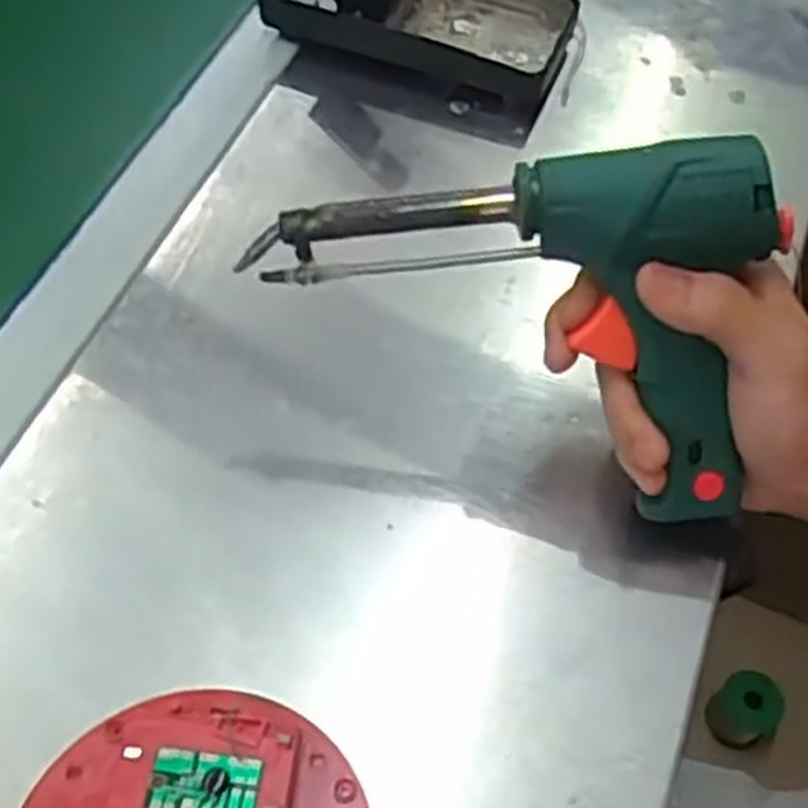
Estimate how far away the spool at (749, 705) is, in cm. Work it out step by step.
Edges: (704, 710), (785, 710)
Actual size ≈ 9.0 cm
Apparent size = 785 − 704 = 81 px
Focal length ≈ 980 px
Distance from the camera = focal length × actual size ÷ apparent size = 980 × 9.0 ÷ 81 = 108.9 cm
